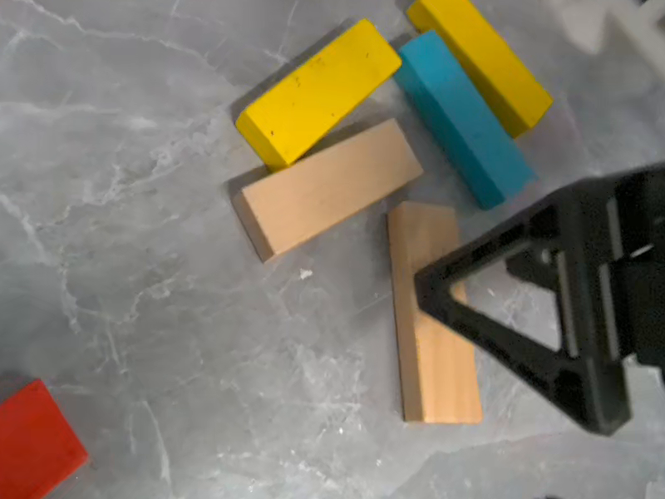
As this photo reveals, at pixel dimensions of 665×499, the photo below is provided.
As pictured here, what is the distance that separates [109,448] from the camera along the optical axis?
0.619 feet

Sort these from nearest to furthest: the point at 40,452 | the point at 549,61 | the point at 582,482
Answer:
the point at 40,452 → the point at 582,482 → the point at 549,61

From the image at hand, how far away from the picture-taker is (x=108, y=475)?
0.611ft

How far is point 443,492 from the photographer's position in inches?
9.66

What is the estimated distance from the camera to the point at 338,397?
23.4 cm

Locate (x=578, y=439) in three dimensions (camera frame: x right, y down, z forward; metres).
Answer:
(0.114, 0.083, 0.287)

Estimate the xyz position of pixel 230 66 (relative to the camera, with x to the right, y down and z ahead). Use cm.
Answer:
(-4.9, -8.0, 25.2)

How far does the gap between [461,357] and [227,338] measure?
10.2 centimetres

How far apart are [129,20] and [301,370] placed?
16.0 centimetres

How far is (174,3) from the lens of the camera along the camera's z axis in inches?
9.70

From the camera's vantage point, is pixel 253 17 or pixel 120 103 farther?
pixel 253 17

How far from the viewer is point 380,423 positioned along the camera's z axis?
24.0 cm

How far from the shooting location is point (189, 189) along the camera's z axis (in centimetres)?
22.7

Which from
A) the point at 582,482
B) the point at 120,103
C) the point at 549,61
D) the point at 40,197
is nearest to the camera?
the point at 40,197

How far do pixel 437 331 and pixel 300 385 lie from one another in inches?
2.52

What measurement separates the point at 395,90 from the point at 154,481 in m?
0.207

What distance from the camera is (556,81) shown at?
355 millimetres

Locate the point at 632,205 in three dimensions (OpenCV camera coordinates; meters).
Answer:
(0.078, -0.012, 0.156)

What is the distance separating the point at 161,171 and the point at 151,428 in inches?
3.68

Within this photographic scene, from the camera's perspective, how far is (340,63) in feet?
0.869

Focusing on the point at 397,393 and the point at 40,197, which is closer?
the point at 40,197

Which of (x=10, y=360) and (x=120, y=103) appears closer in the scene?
(x=10, y=360)

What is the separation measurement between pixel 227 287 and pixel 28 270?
7.4 cm
